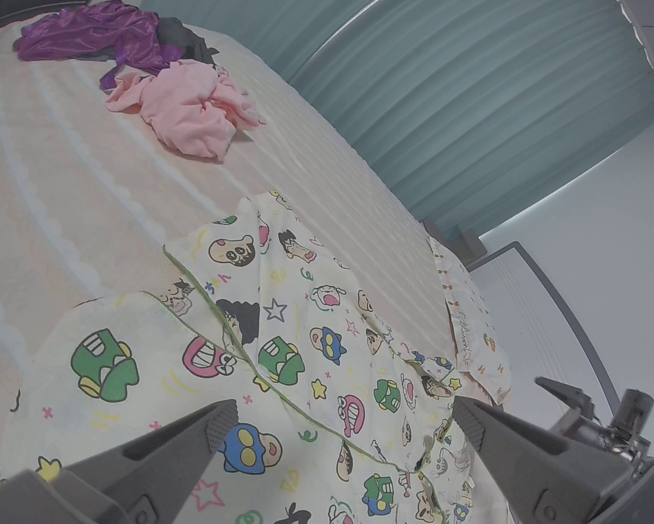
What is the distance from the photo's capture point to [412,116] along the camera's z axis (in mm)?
1216

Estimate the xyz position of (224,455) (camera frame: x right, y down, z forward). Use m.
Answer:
(-0.078, 0.137, 0.123)

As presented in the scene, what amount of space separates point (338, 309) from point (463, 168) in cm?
148.6

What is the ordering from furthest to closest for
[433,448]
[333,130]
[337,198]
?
[333,130] → [337,198] → [433,448]

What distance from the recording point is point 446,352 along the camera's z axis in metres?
0.533

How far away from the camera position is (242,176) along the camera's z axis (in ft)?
1.101

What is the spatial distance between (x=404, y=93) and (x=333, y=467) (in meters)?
1.611

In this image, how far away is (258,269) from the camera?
23.4 cm

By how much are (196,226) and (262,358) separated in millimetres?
155

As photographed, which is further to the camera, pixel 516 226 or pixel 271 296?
pixel 516 226

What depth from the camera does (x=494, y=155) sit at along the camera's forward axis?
3.918 feet

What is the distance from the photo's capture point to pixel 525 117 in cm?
99.4

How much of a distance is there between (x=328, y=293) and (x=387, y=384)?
15.6cm

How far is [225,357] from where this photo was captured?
0.567ft

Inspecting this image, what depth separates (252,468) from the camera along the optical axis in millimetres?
126

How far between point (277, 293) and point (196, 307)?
0.085 m

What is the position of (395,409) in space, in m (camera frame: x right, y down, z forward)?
(0.093, 0.201, 0.265)

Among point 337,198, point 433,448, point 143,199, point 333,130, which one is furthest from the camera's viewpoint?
point 333,130

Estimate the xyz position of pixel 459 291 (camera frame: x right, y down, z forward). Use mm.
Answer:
(503, 104, 781)

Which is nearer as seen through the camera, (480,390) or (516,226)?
(480,390)

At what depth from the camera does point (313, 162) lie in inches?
22.95

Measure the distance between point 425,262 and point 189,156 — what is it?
0.815 m

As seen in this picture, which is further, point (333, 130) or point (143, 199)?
point (333, 130)
